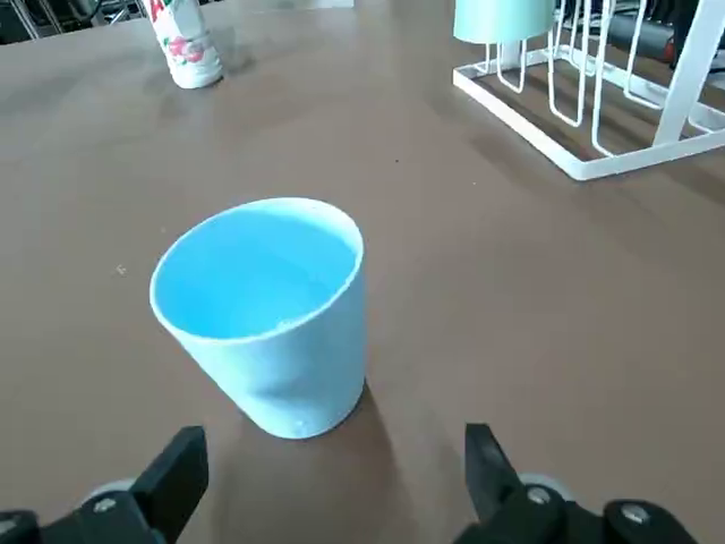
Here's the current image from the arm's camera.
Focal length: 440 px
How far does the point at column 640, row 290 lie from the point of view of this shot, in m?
0.232 metres
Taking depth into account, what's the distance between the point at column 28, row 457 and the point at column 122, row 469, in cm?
5.0 centimetres
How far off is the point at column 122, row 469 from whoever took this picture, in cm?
19.3 centimetres
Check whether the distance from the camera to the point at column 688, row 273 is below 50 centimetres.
yes
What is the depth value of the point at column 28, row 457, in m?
0.203 metres
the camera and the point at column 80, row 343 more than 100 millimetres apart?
yes
